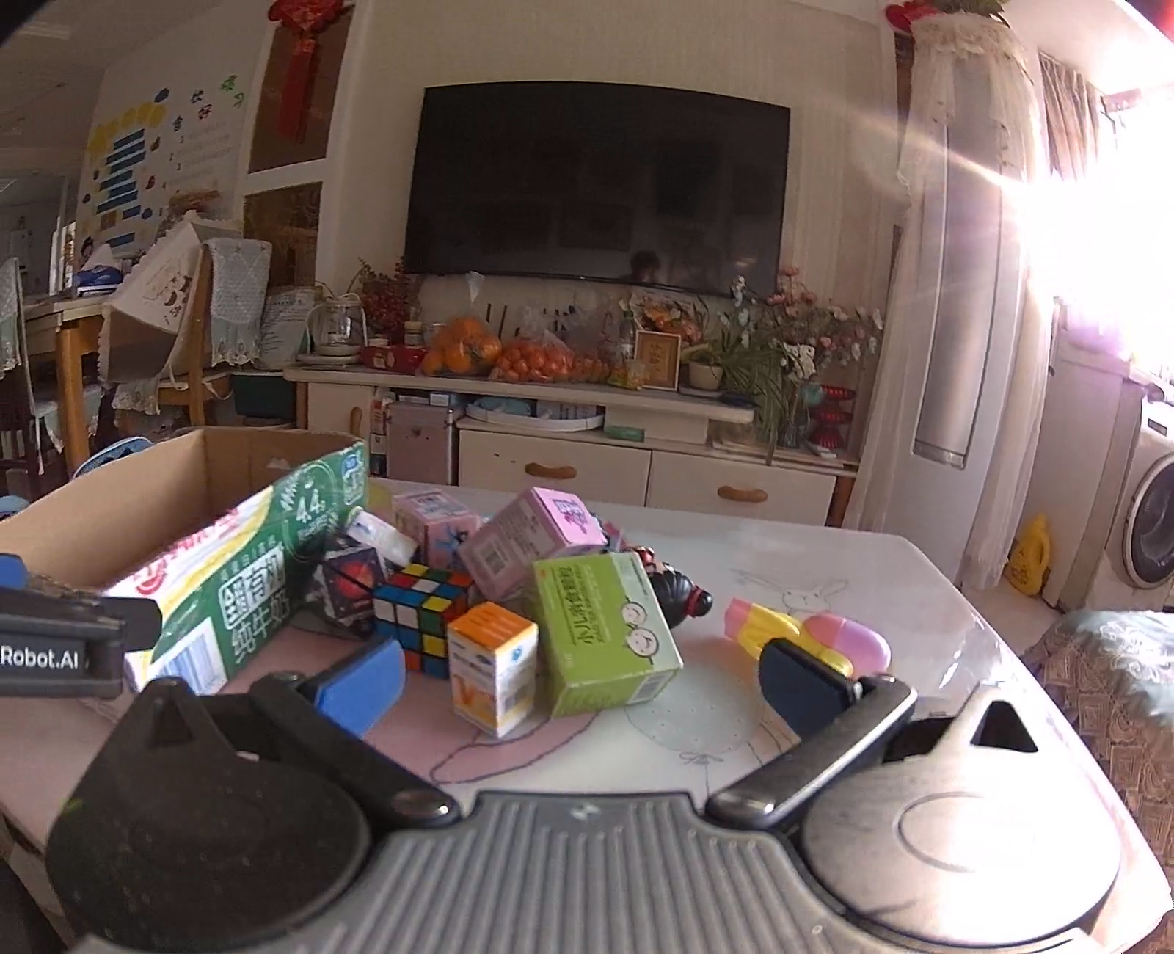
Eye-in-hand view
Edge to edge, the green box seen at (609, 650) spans 6.9 centimeters.
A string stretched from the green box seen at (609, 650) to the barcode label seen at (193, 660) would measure 23.5 centimeters.
